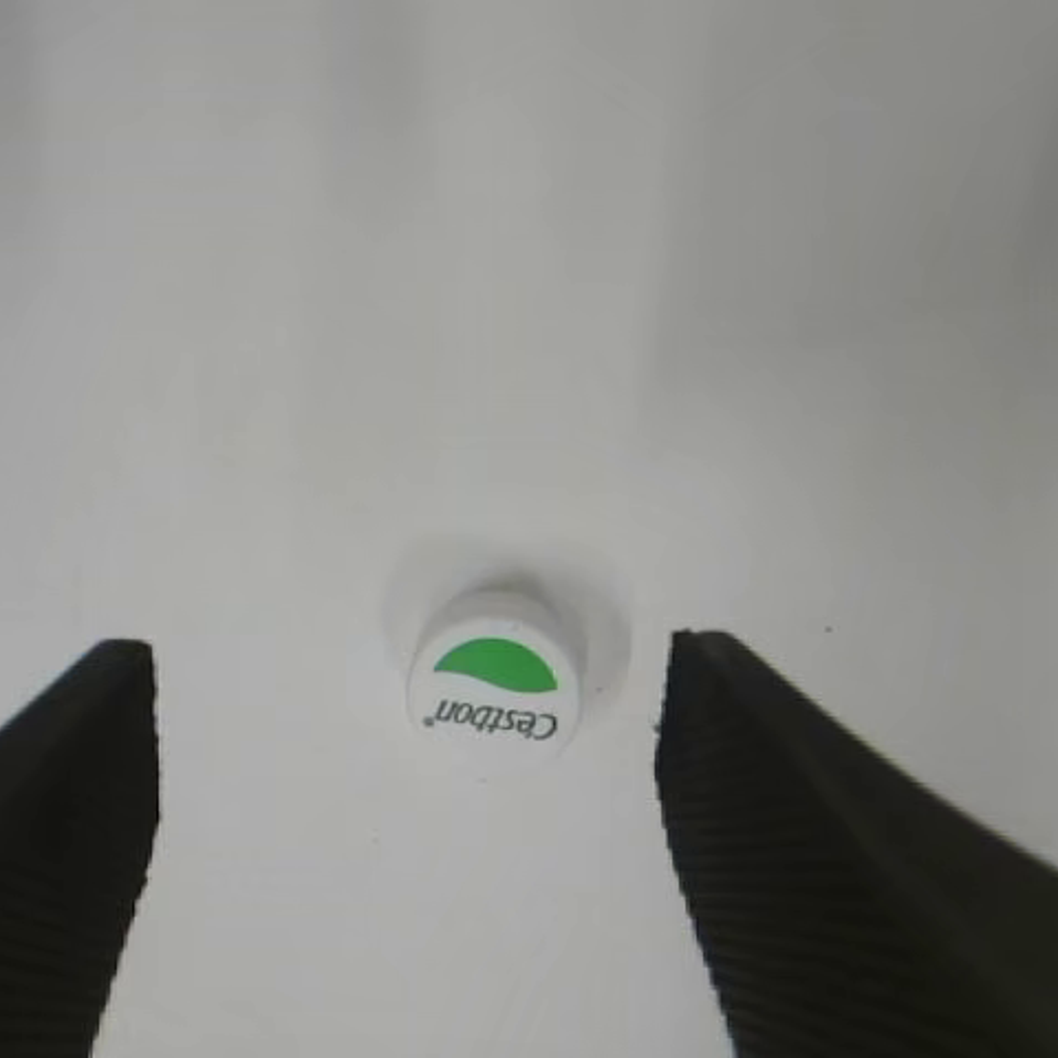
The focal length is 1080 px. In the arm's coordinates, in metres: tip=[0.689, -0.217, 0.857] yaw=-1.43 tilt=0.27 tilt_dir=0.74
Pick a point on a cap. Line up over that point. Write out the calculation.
Cap: pixel (494, 686)
Spot straight below the gripper: (463, 555)
Offset right in the image ≈ 0.007 m
Offset up in the image ≈ -0.021 m
Image right, in the arm's axes = (cos(yaw), sin(yaw)) = (cos(-1.43), sin(-1.43)) = (0.140, -0.990)
Image up, in the arm's axes = (-sin(yaw), cos(yaw)) = (0.990, 0.140)
Move = offset right * image right + offset up * image up = 0.007 * (0.140, -0.990) + (-0.021) * (0.990, 0.140) = (-0.020, -0.010) m
Goal = tip + move = (0.689, -0.217) + (-0.020, -0.010) = (0.669, -0.227) m
Distance to move = sqrt((-0.020)^2 + (-0.010)^2) = 0.022 m
Lined up already (within 0.02 m)? 0.022 >= 0.02, so no
